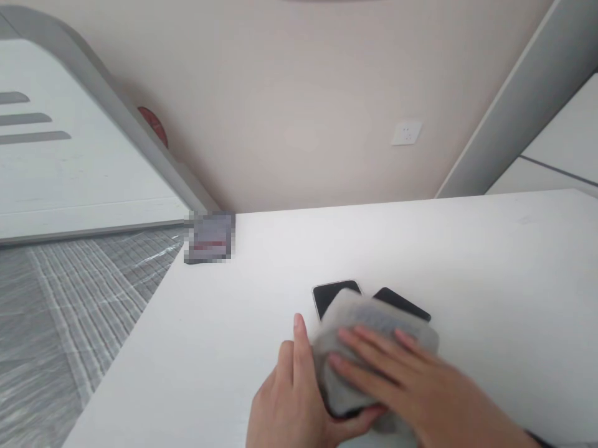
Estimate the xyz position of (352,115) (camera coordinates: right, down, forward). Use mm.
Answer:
(177, -474, 643)

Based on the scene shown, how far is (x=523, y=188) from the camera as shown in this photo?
92.5 cm

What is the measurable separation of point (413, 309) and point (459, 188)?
78.1 centimetres

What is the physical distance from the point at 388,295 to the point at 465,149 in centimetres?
82.1

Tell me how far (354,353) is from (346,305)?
67 millimetres

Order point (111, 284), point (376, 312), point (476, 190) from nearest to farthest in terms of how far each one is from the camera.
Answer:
point (376, 312) < point (111, 284) < point (476, 190)

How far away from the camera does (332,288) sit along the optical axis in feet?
0.94

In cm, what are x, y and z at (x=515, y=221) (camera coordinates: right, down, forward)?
(43.4, -0.6, 35.0)

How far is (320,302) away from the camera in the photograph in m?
0.27

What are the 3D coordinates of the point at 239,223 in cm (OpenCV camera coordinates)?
(-13.0, -0.1, 46.0)

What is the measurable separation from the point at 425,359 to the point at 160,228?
2.761 ft

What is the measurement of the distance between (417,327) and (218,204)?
77.8cm

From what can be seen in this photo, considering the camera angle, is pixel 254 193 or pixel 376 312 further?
pixel 254 193

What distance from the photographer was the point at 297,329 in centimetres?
19.9

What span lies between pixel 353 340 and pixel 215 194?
0.75 m

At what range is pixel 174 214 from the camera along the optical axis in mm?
679

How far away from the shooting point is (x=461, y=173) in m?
0.71

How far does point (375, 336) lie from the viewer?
21.5 cm

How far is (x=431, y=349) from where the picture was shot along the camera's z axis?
0.665 feet

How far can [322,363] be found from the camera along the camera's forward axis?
0.674 ft

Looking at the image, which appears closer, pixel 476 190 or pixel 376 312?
pixel 376 312

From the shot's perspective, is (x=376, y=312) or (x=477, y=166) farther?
(x=477, y=166)

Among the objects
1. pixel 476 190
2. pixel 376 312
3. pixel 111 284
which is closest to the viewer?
pixel 376 312
